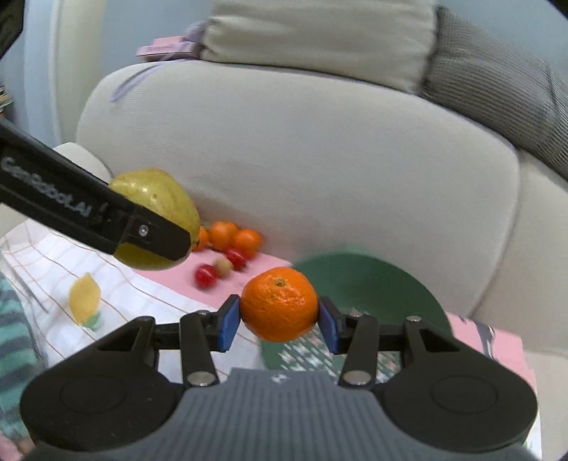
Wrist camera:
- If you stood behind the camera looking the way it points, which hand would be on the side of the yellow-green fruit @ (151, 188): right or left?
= left
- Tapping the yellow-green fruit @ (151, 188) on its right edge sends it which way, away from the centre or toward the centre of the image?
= away from the centre
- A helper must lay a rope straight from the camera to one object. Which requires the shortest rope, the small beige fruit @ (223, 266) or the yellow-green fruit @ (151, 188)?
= the yellow-green fruit
